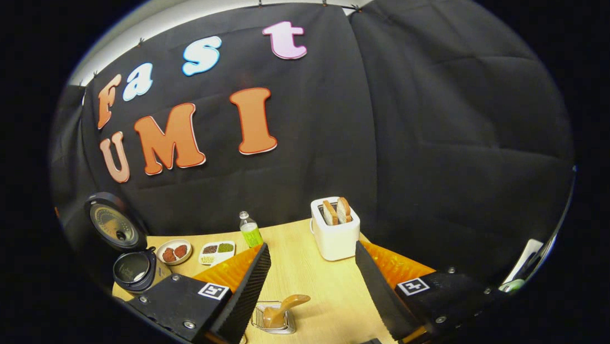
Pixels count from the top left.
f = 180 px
Report the depth value at the spot at pixel (x=181, y=264). [mm]
Roughly 497 millimeters.

Report the depth value at the spot at pixel (x=432, y=127). [mm]
Roughly 530 millimeters.

Report the depth value at the spot at pixel (x=369, y=222). [mm]
Roughly 948 millimeters.

